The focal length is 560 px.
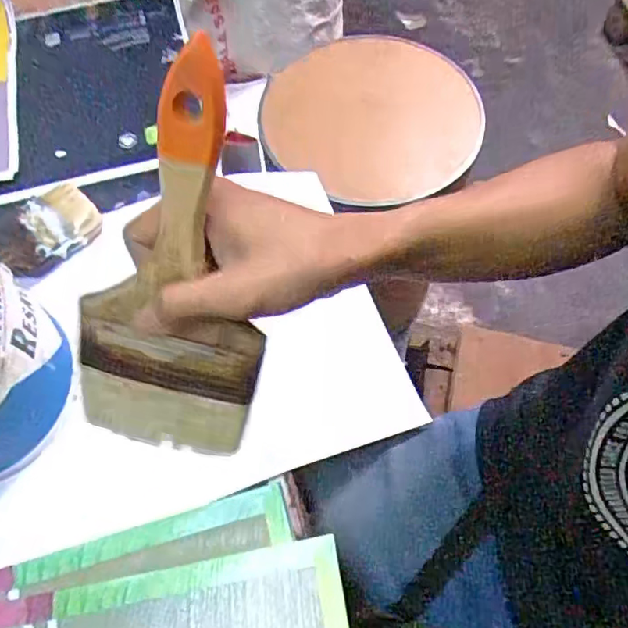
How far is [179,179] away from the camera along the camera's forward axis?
0.807 feet

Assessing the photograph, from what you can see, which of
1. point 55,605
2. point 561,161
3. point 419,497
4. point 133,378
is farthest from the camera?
point 419,497

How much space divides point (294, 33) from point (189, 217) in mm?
1054

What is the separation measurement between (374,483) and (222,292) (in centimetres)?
32.0

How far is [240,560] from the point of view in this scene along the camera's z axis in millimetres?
335

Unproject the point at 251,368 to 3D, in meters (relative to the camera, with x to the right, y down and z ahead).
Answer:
(-0.033, 0.028, 0.291)

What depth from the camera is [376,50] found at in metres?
0.907

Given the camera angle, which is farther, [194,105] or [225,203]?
[225,203]

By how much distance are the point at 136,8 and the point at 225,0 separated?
17.52 inches

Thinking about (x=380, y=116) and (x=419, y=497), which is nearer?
(x=419, y=497)

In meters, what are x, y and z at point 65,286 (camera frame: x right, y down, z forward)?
(-0.242, -0.027, 0.546)

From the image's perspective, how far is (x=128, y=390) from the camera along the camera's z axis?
30.3 cm

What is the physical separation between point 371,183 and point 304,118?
0.861 feet

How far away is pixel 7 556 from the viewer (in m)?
0.453

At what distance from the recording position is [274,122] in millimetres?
1160

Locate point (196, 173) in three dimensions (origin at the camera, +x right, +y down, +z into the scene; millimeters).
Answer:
(-51, -60, 242)

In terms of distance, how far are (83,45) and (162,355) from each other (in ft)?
1.794

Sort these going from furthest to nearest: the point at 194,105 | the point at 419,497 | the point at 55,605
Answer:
the point at 419,497 → the point at 55,605 → the point at 194,105

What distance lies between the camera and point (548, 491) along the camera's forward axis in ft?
1.555

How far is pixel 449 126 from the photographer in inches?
44.77

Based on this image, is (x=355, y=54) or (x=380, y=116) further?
(x=380, y=116)

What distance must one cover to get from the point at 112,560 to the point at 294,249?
0.736ft

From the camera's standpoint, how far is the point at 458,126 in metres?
1.149
